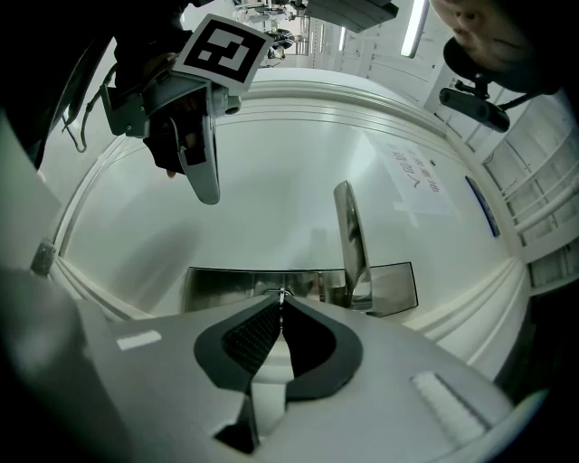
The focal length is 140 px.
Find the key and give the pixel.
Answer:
(282, 294)

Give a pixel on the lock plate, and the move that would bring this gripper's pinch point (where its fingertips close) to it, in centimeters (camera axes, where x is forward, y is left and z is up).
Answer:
(236,284), offset (4.9, 5.7, -1.7)

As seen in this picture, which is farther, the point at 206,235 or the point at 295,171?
the point at 295,171

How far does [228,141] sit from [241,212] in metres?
0.238

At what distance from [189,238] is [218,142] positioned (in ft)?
0.897

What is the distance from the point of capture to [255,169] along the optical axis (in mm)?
253

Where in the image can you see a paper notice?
(415, 176)

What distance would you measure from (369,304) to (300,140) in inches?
13.79

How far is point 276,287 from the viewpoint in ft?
0.505

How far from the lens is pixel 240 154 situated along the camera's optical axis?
0.910 ft

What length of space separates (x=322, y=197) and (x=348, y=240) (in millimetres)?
117

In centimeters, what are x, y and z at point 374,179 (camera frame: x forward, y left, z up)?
(25.0, -18.0, 10.1)

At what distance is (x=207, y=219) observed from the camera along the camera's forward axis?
20.2 centimetres

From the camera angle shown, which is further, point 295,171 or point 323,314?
point 295,171

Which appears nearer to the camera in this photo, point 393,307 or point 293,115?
point 393,307

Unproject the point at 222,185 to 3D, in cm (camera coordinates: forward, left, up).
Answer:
(23.5, 12.3, 7.8)

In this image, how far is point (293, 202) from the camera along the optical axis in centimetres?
21.8

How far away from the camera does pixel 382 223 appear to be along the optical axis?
0.203 metres

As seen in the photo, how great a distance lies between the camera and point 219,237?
0.189m

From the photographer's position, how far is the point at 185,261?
0.170m
